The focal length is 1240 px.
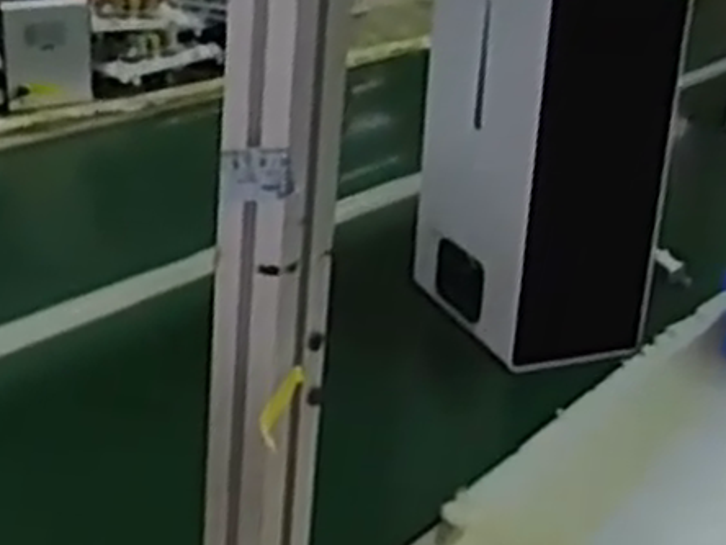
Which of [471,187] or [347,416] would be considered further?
[347,416]

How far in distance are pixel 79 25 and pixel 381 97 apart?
0.66 meters

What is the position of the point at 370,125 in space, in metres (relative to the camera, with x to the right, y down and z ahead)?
(0.013, -0.260, 2.195)

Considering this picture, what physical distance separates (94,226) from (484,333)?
77.1 cm

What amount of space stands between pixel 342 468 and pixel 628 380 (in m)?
0.40

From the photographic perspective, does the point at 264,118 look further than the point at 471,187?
No

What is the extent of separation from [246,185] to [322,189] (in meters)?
0.04

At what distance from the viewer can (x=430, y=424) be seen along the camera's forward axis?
1.21 meters

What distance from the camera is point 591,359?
110.7 centimetres

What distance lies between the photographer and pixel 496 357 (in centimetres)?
112.4

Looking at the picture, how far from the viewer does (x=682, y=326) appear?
1.20m

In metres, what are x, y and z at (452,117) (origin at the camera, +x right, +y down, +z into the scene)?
(0.083, -0.145, 1.156)

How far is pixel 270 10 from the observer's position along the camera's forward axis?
538mm

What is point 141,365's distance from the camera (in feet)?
2.99

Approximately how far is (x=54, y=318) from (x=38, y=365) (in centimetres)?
14.2

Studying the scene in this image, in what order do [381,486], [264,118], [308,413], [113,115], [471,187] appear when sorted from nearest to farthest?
[264,118]
[308,413]
[471,187]
[381,486]
[113,115]

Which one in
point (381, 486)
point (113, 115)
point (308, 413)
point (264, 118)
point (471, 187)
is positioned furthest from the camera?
point (113, 115)

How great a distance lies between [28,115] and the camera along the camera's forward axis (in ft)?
5.30

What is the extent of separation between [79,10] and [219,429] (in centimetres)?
116.7

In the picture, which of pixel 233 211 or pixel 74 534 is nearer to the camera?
pixel 233 211

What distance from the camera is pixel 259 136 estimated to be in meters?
0.56

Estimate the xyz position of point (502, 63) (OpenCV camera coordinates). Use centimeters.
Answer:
(12.1, -18.2, 107.4)

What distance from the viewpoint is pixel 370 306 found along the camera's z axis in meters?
1.31
